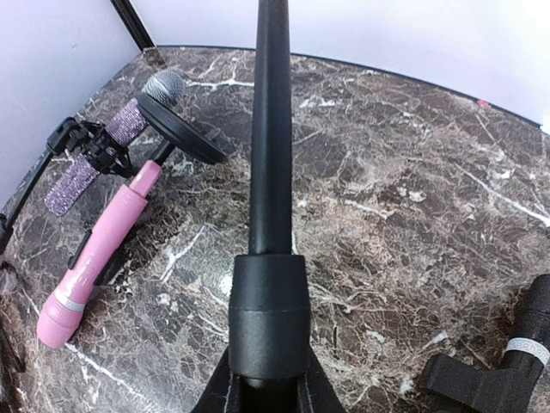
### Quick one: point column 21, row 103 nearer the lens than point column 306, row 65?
No.

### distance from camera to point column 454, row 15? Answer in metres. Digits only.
0.242

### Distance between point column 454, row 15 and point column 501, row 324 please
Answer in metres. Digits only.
0.325

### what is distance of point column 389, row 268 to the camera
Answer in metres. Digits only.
0.225

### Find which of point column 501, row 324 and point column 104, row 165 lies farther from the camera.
point column 104, row 165

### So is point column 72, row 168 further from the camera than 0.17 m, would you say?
Yes.

